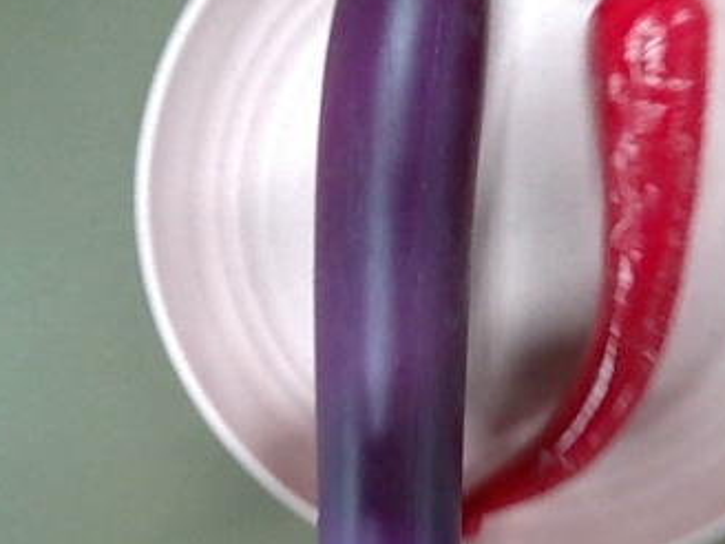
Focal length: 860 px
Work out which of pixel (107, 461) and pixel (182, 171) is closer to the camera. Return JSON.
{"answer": "pixel (182, 171)"}
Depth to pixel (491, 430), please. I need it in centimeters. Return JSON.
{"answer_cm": 24.9}
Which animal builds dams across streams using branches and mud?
Beavers build dams across streams using branches and mud.
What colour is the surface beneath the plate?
The surface is a greyish green.
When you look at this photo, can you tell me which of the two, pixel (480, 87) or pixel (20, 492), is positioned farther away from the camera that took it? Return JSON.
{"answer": "pixel (20, 492)"}
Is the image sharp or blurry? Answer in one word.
Blurry
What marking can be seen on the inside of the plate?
The plate has faint curved ridges that follow its rim.
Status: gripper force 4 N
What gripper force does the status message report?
The reported gripper force is 4 N.
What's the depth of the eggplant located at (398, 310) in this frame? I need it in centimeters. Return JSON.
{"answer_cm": 20.1}
